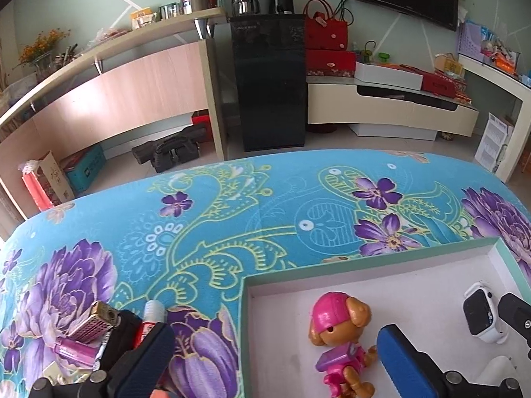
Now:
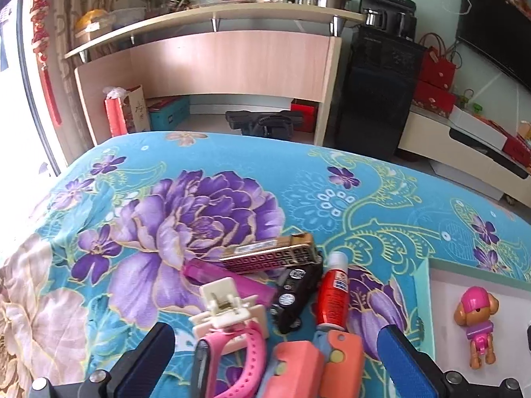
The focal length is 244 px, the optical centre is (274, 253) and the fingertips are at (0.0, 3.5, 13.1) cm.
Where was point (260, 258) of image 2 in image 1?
[86, 328]
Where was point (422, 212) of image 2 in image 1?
[270, 207]
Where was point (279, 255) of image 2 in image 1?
[93, 324]
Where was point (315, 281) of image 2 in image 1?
[129, 339]
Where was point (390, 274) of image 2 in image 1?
[219, 305]
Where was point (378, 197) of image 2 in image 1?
[212, 212]
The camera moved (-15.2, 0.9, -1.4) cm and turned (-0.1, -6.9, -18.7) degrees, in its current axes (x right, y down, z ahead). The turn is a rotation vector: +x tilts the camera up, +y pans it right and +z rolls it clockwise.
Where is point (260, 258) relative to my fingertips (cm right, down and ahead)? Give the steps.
Same point in image 1: (86, 328)
Lens distortion: too large to triangulate
Estimated depth ≈ 19.5 cm
Right of the camera = (x - centre x) × depth / focal length = (260 - 274) × 19.5 / 244 = -1.1 cm
Down from the camera = (y - centre y) × depth / focal length = (258 - 253) × 19.5 / 244 = 0.4 cm
From the fingertips = (right, down, depth) - fingertips = (-1.1, 0.4, 19.5) - (0.0, 3.5, 13.1) = (-1.1, -3.1, 6.4) cm
Between the fingers? no
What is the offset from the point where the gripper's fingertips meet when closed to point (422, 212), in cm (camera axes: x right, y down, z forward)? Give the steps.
Same point in image 1: (270, 207)
Lens distortion: too large to triangulate
Estimated depth ≈ 27.7 cm
Right of the camera ≈ 19.6 cm
Down from the camera ≈ -5.5 cm
From the fingertips = (right, down, depth) - fingertips = (19.6, -5.5, 27.7) - (0.0, 3.5, 13.1) = (19.6, -9.0, 14.6) cm
Between the fingers? no
